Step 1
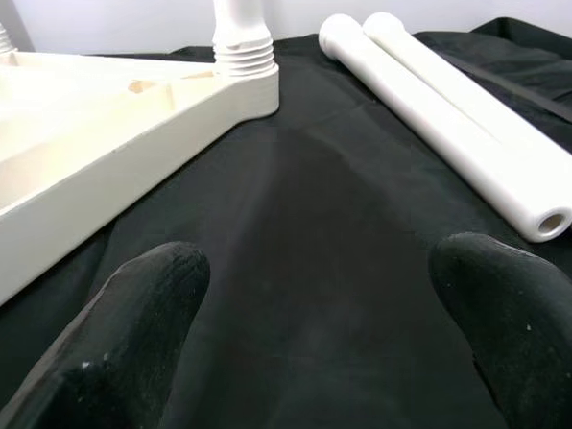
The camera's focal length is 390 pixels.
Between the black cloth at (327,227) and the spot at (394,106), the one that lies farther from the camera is the spot at (394,106).
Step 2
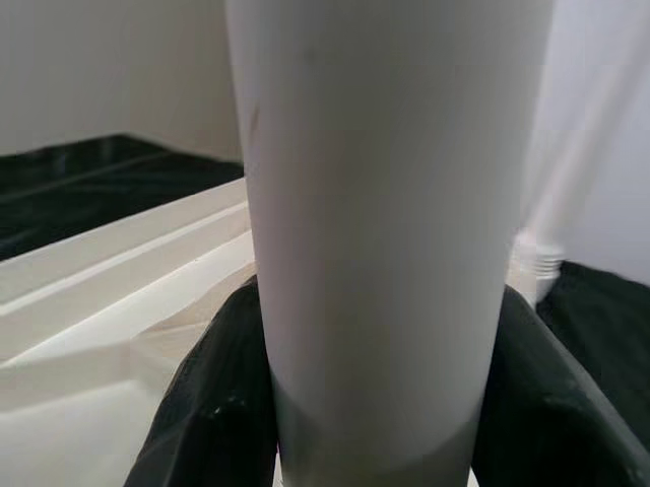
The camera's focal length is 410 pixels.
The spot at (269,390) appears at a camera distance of 6.2cm.
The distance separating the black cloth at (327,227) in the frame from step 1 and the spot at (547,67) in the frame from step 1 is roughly 31.9cm.
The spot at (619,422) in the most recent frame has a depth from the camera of 5.5cm.
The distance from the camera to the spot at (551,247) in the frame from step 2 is 35.1cm.
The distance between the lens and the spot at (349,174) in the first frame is 23.5cm.
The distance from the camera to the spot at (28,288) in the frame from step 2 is 23.4cm.
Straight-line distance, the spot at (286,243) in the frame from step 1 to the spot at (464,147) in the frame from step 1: 12.2cm.
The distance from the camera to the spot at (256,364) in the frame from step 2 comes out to 6.0cm.
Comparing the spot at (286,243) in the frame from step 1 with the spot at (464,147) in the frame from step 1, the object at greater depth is the spot at (464,147) in the frame from step 1.
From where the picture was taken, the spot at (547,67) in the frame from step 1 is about 36.4cm away.
